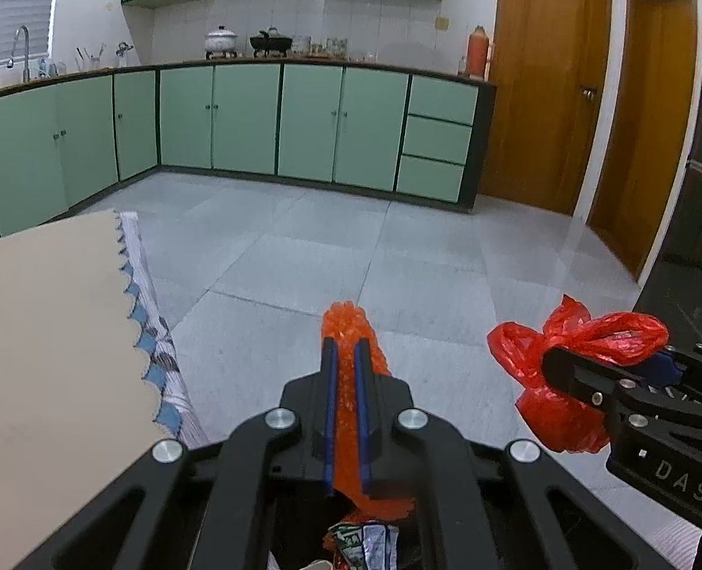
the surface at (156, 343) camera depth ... 0.8 feet
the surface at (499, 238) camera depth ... 5.9 feet
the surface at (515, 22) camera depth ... 5.8 feet
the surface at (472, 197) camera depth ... 6.5 feet
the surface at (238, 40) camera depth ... 7.1 feet
